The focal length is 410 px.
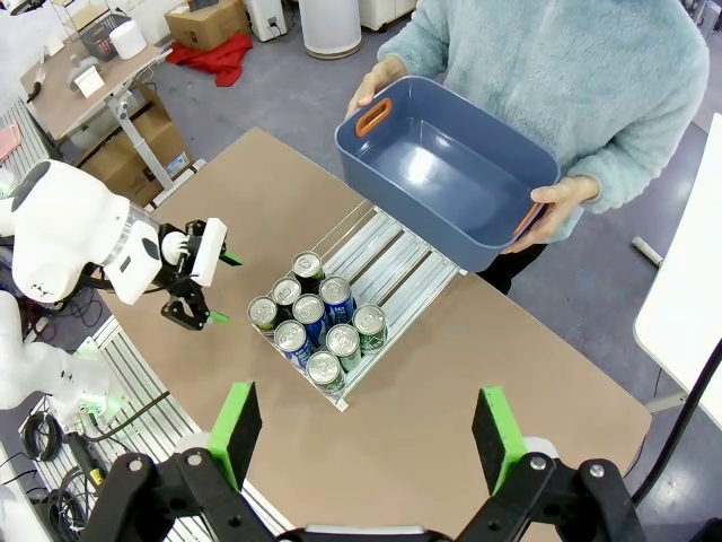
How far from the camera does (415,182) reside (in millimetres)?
633

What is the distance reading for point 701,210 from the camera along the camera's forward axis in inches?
33.65

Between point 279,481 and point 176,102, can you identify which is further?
point 176,102

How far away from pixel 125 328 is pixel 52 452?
46.2 cm

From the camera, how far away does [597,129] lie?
0.53 meters

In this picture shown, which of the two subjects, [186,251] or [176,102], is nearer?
[186,251]

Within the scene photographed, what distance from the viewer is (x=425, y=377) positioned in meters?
0.73

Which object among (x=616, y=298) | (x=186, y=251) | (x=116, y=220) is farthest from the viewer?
(x=616, y=298)

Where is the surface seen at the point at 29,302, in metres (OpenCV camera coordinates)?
(-1.912, 0.125, 1.797)

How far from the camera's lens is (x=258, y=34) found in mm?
2518

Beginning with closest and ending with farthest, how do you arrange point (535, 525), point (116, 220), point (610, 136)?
point (116, 220) < point (610, 136) < point (535, 525)

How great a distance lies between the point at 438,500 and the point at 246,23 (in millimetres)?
3186

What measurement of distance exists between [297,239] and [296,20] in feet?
8.87

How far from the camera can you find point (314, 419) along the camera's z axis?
2.328ft

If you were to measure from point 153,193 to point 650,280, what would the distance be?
2691 millimetres

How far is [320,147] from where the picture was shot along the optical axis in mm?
2108

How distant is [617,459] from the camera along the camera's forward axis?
0.63 m

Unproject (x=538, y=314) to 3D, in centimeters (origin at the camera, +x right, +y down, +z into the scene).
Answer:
(80.6, 15.3, 170.9)

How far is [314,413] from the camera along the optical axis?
713 millimetres

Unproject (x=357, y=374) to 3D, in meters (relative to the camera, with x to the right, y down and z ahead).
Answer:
(-0.005, 0.172, 0.732)

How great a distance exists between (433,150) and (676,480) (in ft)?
5.93

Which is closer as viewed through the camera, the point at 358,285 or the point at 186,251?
the point at 186,251

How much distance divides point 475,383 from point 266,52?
2718mm
